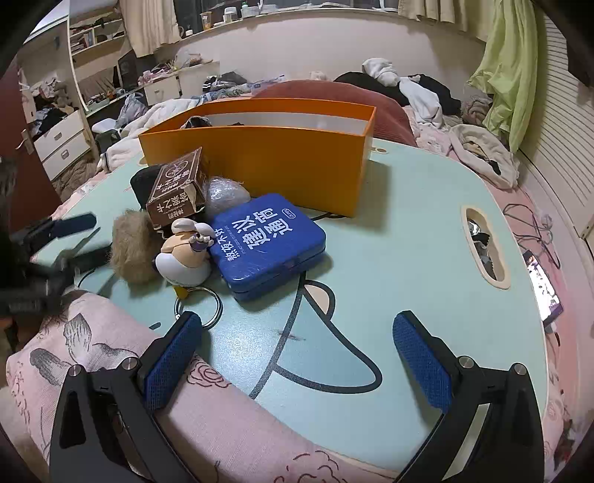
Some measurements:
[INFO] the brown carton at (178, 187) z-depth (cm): 12.9
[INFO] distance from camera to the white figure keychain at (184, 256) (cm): 11.7
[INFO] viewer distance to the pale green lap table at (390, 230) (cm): 16.3
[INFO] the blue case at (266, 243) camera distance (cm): 12.8
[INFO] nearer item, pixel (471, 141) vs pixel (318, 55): pixel (471, 141)
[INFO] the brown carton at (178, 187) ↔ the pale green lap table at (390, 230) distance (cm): 15.3
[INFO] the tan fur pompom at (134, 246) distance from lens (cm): 11.9
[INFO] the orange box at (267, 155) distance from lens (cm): 15.5
